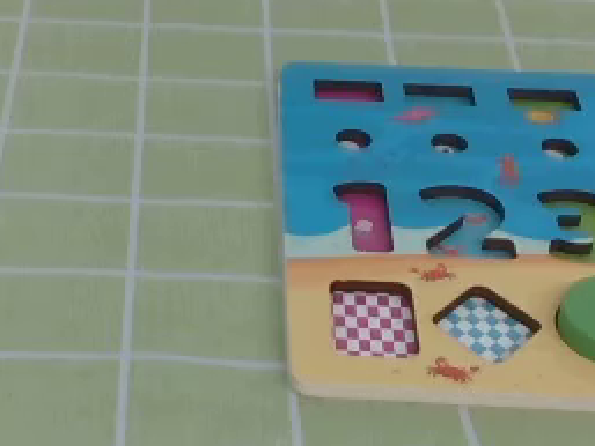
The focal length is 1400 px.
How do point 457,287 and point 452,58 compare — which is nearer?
point 457,287

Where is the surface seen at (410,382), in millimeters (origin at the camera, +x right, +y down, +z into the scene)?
(33, 46, 404)

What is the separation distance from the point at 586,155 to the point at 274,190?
0.373 feet

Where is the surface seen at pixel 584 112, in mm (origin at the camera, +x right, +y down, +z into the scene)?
(106, -41, 539)

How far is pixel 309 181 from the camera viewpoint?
0.48 metres

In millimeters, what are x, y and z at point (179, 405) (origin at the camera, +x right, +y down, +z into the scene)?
(-33, 51, 391)

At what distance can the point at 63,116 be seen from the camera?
51.4 cm

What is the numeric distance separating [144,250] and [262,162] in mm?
68

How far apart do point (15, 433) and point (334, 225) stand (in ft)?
0.45

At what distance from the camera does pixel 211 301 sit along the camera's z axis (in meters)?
0.43

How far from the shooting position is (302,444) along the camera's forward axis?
383mm

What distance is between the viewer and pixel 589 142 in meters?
0.52

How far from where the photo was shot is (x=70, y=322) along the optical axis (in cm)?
41.6

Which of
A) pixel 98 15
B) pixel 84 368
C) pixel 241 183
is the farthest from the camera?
pixel 98 15

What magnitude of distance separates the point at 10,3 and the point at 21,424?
254mm

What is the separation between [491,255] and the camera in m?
0.46

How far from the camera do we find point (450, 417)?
15.62 inches

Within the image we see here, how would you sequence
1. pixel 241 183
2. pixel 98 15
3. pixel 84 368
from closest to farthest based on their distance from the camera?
pixel 84 368
pixel 241 183
pixel 98 15

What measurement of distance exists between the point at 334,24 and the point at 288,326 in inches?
8.10

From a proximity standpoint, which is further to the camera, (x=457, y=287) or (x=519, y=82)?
(x=519, y=82)

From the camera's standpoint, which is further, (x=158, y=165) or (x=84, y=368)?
(x=158, y=165)

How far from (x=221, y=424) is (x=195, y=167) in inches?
5.17

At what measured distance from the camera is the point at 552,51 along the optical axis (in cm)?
58.6
